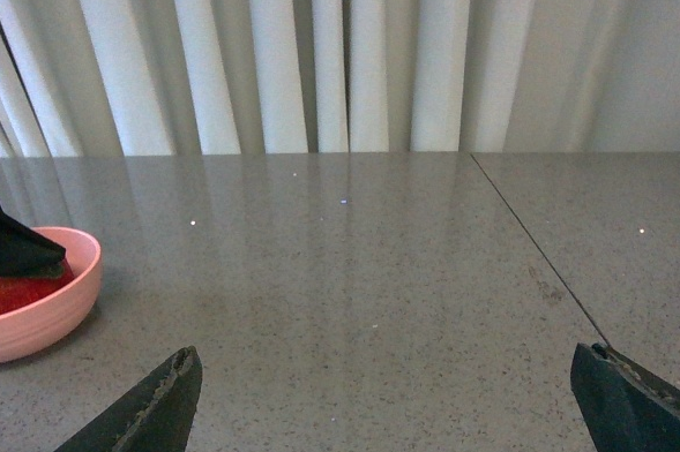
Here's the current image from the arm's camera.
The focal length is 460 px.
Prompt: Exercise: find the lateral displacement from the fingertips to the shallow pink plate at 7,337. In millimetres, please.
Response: 217 millimetres left

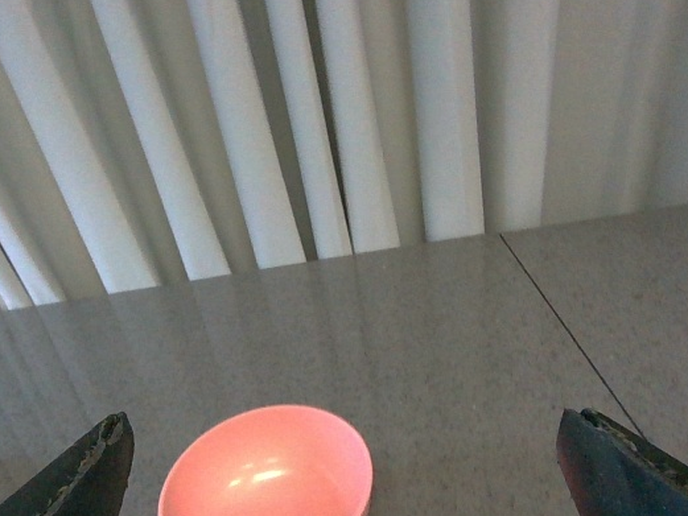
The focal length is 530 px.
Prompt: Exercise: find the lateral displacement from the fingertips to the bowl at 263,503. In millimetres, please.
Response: 25 millimetres left

